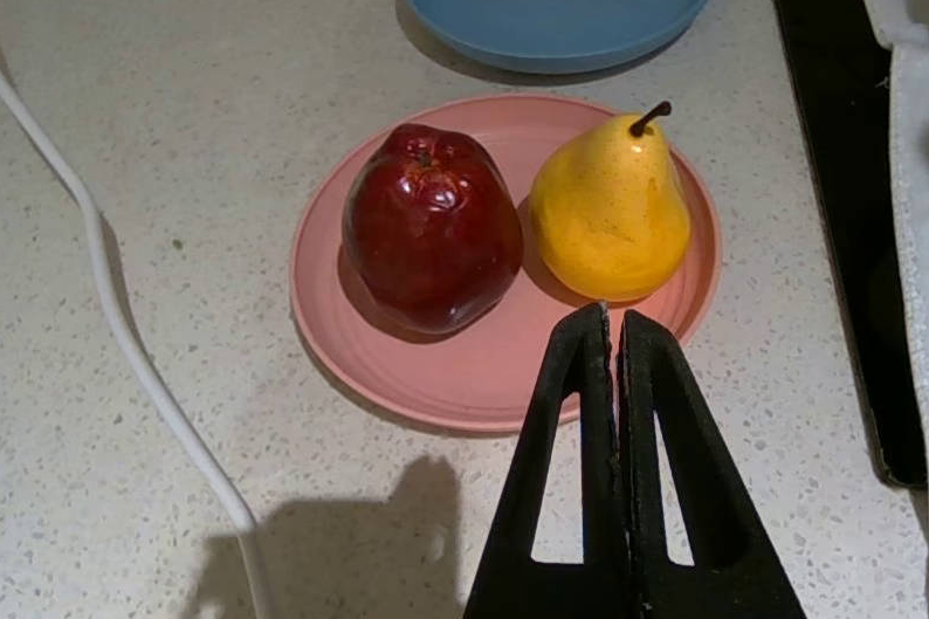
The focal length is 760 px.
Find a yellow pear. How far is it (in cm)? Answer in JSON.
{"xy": [610, 207], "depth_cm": 29.4}
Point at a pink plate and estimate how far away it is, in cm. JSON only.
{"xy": [481, 383], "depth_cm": 32.5}
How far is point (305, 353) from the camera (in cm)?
34.5
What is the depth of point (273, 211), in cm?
39.1
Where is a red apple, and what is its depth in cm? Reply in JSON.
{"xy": [429, 225], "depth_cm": 28.0}
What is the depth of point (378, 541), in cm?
29.7
